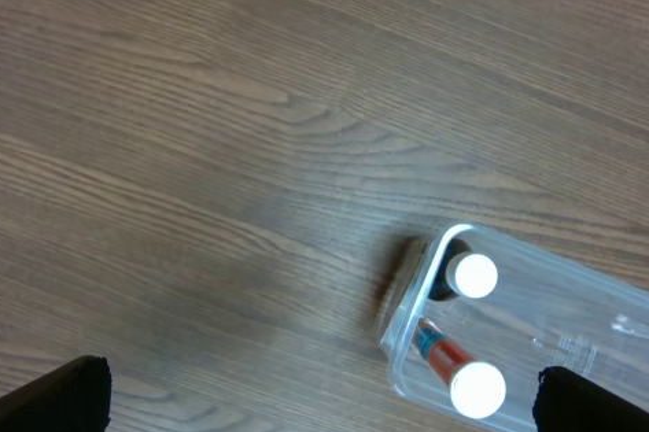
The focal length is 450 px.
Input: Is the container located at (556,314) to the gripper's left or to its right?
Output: Easy: right.
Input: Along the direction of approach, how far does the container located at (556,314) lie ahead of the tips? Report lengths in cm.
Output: That'd be 27.2cm.
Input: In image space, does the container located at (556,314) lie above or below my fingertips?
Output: The container located at (556,314) appears above the fingertips in the 2D image.
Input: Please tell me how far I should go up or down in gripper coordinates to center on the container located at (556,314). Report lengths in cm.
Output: It's 19.1cm down in the gripper's frame.
